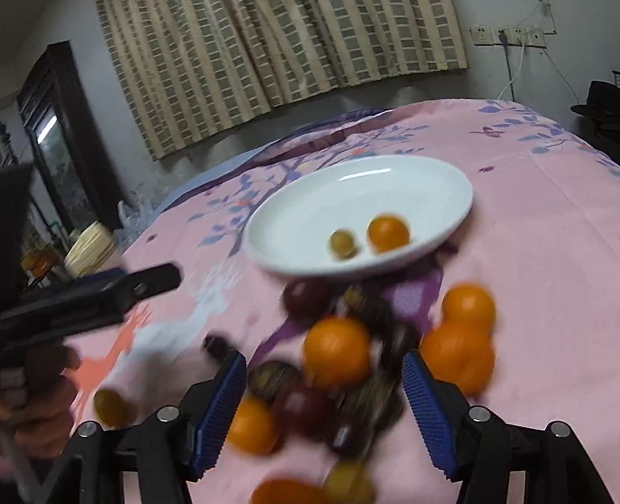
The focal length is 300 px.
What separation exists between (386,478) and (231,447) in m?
0.104

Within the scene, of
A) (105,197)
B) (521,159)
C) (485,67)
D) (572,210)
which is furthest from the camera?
(105,197)

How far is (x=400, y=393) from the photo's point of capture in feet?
0.507

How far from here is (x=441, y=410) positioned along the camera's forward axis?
0.071 m

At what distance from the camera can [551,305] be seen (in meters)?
0.160

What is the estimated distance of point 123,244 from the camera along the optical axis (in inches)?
46.57

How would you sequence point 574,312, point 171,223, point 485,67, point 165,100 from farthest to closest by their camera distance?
1. point 165,100
2. point 485,67
3. point 171,223
4. point 574,312

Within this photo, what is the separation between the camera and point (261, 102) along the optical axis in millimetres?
984

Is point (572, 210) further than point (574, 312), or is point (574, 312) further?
point (572, 210)

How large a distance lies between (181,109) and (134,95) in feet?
1.007

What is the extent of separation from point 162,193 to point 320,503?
4.600 ft

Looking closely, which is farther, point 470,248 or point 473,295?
point 470,248

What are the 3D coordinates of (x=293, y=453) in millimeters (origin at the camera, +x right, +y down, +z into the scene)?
(-12, 120, 149)

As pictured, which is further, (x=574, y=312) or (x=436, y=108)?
(x=436, y=108)

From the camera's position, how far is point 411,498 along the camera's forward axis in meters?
0.105

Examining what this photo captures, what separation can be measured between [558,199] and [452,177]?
0.132 metres

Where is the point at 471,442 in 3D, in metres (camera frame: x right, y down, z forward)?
(0.043, 0.050, 0.059)

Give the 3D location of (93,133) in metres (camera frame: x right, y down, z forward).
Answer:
(-1.242, -0.711, 1.277)

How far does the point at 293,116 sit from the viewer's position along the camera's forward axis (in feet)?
3.816

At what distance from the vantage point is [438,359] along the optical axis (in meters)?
0.137

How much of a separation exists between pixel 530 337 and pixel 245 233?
29.1 cm

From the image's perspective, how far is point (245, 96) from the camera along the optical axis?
98.1cm

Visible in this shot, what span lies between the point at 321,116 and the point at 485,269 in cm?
109.7
